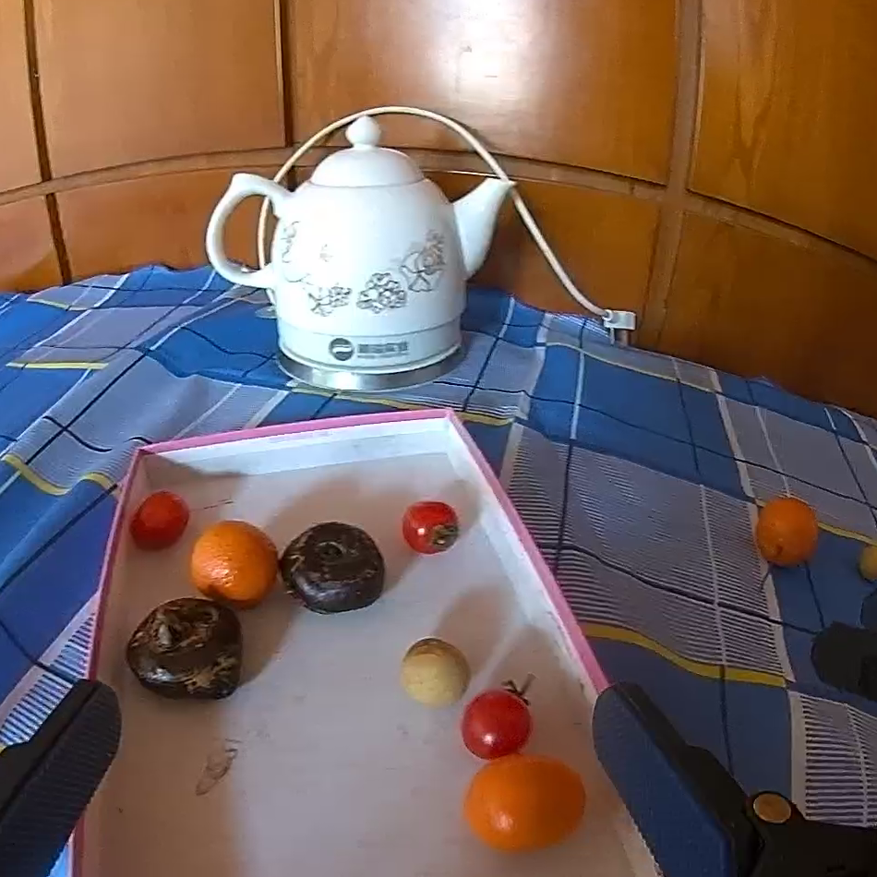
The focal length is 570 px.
Tallying items from right to left across the image, does the white kettle get tallied before the orange fruit at column 234, row 558?
yes

Seen from in front of a backlit sign showing this photo, does the orange fruit at column 234, row 558 appear to the right or left of the small yellow fruit at column 434, row 671?
left

